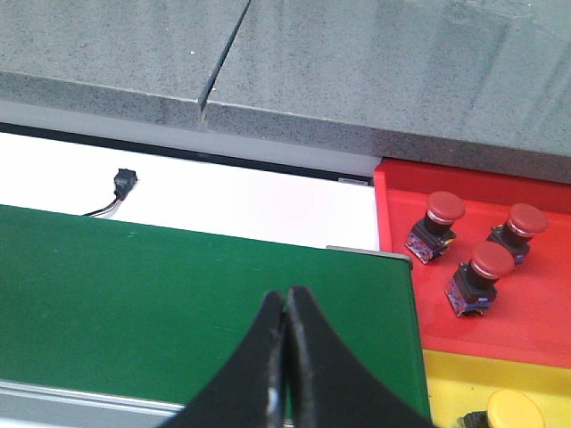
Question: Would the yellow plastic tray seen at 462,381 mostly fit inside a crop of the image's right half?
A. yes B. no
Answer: A

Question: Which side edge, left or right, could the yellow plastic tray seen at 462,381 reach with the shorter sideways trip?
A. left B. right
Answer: B

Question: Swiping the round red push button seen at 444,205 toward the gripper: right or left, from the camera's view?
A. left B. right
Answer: A

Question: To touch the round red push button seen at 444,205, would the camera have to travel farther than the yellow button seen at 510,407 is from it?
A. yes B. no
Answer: A

